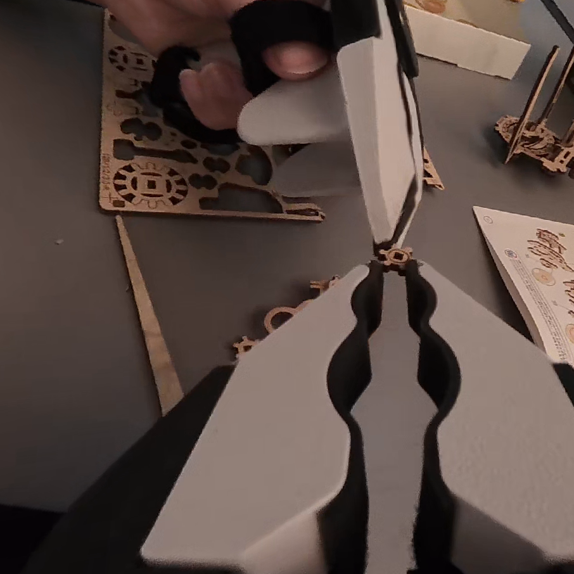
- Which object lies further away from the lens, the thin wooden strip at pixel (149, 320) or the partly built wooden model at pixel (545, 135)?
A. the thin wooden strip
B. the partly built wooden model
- B
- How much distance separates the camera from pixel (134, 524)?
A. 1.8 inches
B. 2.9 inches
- B
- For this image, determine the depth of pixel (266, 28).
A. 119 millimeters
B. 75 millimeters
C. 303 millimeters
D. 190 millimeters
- D
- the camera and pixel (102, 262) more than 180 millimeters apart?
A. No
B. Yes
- B
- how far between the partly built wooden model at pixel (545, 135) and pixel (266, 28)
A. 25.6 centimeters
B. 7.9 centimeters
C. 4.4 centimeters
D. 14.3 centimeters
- A
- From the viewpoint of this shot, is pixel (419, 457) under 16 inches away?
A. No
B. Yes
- B
